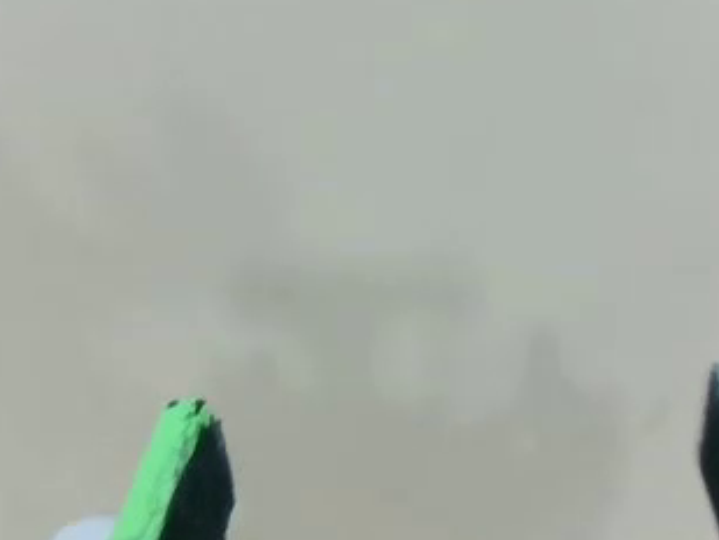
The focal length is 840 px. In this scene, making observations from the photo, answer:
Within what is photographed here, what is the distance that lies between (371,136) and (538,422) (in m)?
0.119

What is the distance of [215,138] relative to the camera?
0.295 m

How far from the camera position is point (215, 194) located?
294mm

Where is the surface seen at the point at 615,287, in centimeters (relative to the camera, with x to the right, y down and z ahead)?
(9.4, 0.7, 29.8)

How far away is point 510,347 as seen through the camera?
0.295 m

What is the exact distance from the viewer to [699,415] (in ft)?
0.970

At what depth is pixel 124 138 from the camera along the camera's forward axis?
0.964 ft

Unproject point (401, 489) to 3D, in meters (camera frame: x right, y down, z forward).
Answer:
(0.014, 0.077, 0.289)

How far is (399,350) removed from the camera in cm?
29.3

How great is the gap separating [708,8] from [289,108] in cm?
17.3

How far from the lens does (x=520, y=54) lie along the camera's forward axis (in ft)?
0.994

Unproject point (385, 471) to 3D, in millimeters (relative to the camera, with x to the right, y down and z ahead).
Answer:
(9, 71, 289)

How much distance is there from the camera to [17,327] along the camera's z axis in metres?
0.286

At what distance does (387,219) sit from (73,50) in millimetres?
134

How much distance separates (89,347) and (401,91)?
0.476 feet

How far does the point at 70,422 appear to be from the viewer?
0.285 metres

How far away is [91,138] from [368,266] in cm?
11.1

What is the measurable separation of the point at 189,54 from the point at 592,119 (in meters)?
0.152
